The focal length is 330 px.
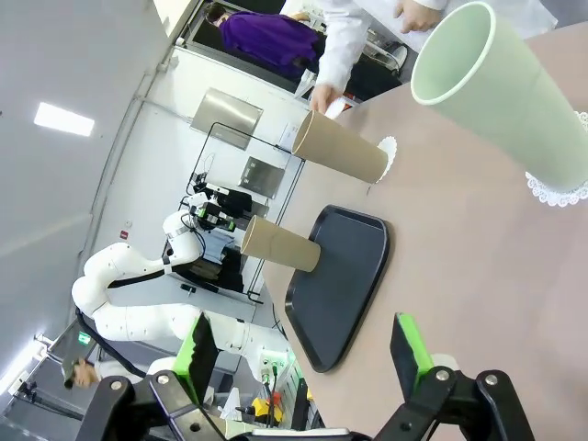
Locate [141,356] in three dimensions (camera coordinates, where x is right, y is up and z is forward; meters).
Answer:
(-2.237, -1.804, 4.139)

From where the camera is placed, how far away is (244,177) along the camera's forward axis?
4.225 m

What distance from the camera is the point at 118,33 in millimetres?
2473

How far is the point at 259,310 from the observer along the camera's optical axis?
4252mm

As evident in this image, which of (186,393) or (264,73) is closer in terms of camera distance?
(186,393)

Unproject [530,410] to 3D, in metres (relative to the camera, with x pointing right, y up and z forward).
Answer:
(0.174, -0.136, 0.181)

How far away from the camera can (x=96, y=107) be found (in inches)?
108.13

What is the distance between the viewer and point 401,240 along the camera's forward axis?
17.59 inches

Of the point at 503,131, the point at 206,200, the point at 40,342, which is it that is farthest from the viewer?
the point at 40,342

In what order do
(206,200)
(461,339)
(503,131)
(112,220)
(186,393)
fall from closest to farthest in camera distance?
(186,393) < (503,131) < (461,339) < (206,200) < (112,220)

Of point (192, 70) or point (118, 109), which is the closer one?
point (118, 109)

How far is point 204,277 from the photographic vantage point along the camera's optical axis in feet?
13.053

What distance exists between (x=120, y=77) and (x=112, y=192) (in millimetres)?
1523

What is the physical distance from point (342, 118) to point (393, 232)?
1.838 feet

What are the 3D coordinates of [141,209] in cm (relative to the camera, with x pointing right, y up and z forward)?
(-202.5, 25.4, 396.0)

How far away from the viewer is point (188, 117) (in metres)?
3.979

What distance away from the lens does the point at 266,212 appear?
14.266 feet

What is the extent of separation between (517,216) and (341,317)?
0.327 m

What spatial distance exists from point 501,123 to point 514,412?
0.566 feet

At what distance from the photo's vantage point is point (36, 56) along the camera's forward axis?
1510mm

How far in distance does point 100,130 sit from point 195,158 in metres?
1.303

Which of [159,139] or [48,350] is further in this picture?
[159,139]

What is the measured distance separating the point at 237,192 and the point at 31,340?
300.7 centimetres
